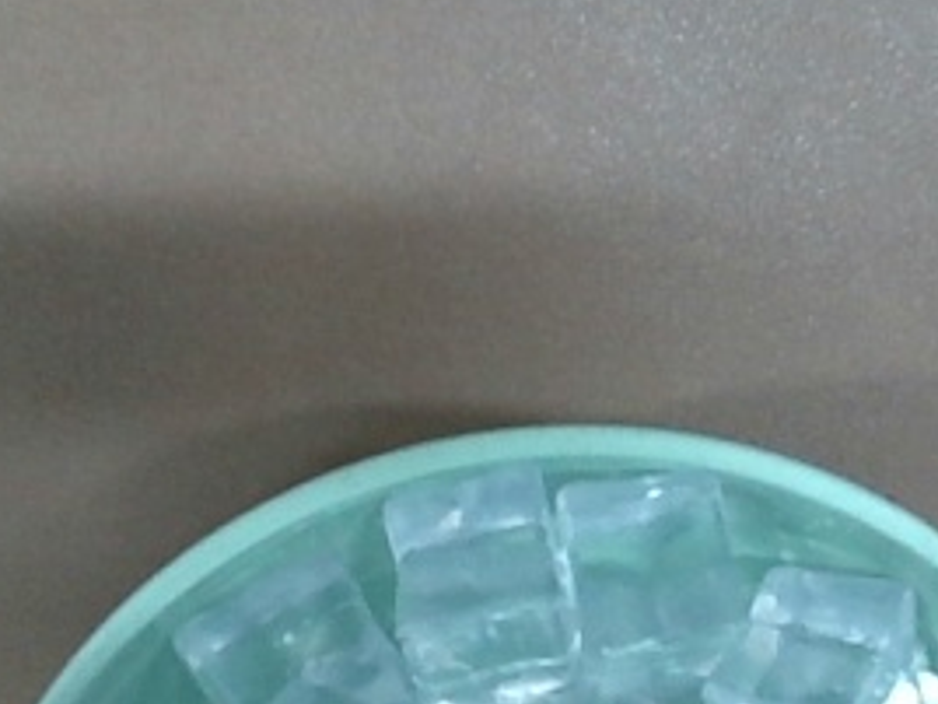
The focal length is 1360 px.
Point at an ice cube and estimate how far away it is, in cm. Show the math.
Location: (656, 576)
Edges: (574, 593), (733, 564)
Span in pixels = sqrt((733 - 574)^2 + (593 - 564)^2) = 162 px
Actual span ≈ 1.9 cm
Depth = focal length * actual span / span in pixels = 1360 * 1.9 / 162 = 16.0 cm
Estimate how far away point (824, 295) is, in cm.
18.8
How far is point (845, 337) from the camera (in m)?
0.190
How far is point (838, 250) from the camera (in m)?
0.187
